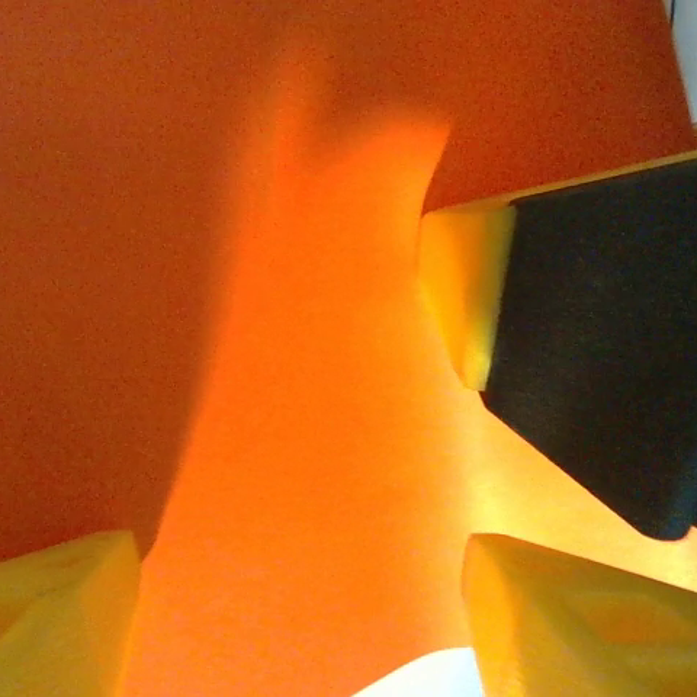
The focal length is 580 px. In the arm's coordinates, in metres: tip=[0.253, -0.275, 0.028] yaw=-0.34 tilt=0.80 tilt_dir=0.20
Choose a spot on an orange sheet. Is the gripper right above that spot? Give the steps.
Orange sheet: at (179, 188)
Where the gripper would land: (227, 525)
Offset right in the picture ≈ -0.010 m
Offset up in the picture ≈ 0.061 m
Picture right, in the arm's axes = (cos(yaw), sin(yaw)) = (cos(-0.34), sin(-0.34)) = (0.943, -0.333)
Picture up, in the arm's axes = (-sin(yaw), cos(yaw)) = (0.333, 0.943)
Move = offset right × picture right + offset up × picture up = -0.010 × (0.943, -0.333) + 0.061 × (0.333, 0.943) = (0.011, 0.061) m
Goal = tip + move = (0.253, -0.275) + (0.011, 0.061) = (0.264, -0.214) m
Distance to move = √(0.011² + 0.061²) = 0.062 m
Lined up (within 0.02 m)? 0.062 ≥ 0.02, so no
